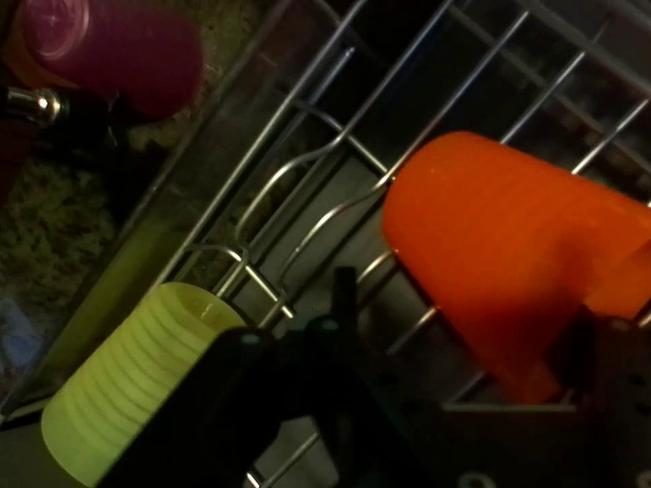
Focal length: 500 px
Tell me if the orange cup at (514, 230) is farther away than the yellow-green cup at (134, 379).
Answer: No.
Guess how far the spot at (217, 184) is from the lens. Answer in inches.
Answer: Roughly 9.3in.
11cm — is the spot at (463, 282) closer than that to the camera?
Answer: No.
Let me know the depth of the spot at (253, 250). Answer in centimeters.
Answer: Roughly 28.5cm.
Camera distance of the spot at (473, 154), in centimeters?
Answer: Roughly 17.1cm.
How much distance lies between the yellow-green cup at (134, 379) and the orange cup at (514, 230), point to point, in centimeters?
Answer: Roughly 17.8cm.
